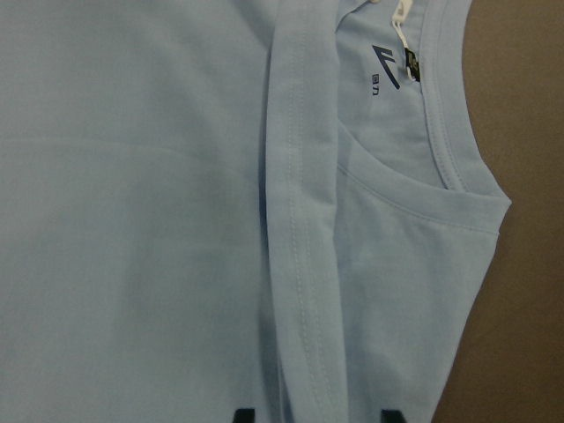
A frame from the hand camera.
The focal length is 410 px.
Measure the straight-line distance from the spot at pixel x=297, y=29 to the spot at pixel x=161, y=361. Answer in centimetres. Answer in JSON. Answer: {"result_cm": 20.4}
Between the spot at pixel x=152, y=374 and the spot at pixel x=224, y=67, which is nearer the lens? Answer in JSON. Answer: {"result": "spot at pixel x=152, y=374"}
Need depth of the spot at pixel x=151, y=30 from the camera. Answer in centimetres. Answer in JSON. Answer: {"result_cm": 26.6}
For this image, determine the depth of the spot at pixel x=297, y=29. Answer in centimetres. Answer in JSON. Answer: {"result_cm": 25.3}
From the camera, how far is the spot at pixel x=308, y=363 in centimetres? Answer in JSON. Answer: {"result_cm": 18.2}
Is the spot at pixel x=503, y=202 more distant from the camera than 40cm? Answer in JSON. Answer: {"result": false}
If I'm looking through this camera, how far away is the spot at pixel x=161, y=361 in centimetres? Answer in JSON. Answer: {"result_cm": 18.9}
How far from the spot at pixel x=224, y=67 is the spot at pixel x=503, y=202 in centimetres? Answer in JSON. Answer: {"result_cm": 17.5}
